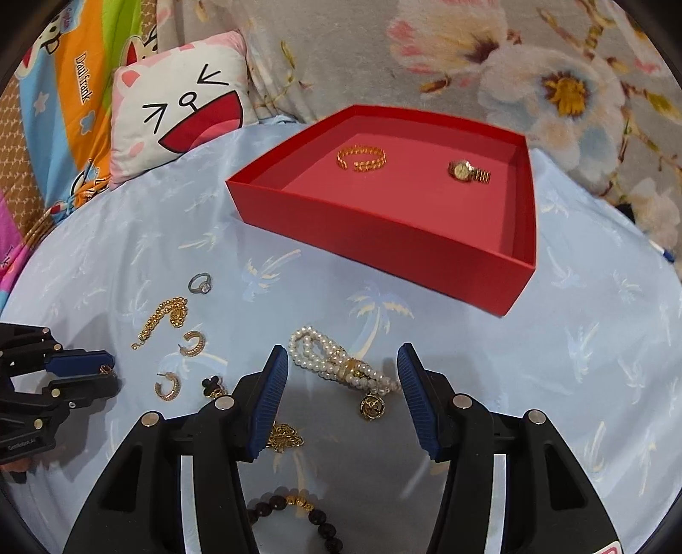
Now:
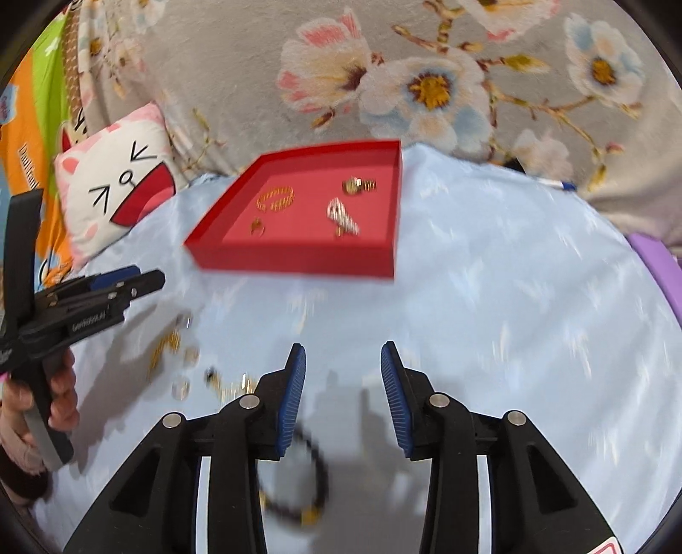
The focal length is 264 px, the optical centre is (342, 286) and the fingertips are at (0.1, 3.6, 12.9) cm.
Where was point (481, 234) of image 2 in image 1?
[595, 284]
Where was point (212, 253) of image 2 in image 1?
[263, 202]
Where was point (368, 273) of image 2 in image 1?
[469, 297]
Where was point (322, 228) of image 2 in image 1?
[417, 209]
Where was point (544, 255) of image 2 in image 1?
[646, 332]
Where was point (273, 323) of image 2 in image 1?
[322, 323]
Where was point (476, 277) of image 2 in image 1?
[588, 340]
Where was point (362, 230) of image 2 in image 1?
[470, 230]
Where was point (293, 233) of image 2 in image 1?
[377, 205]
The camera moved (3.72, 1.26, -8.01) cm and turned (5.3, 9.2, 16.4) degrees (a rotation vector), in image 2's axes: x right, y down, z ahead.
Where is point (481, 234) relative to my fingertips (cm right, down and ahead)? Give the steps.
In image 1: (595, 284)
Lens distortion: too large to triangulate
Depth ≈ 26.9 cm
Right of the camera ≈ 15.8 cm
Down from the camera ≈ -6.0 cm
Offset = (right, down, depth) - fingertips = (15.8, -6.0, 26.9) - (0.1, 3.6, 12.9) = (15.7, -9.6, 14.0) cm
Between the fingers? no
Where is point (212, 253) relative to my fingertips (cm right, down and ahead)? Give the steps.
In image 1: (263, 202)
Lens distortion: too large to triangulate
Depth ≈ 27.0 cm
Right of the camera ≈ -14.7 cm
Down from the camera ≈ -3.7 cm
Offset = (right, down, depth) - fingertips = (-14.7, -3.7, 27.0) - (0.1, 3.6, 12.9) = (-14.8, -7.3, 14.1) cm
Between the fingers? no
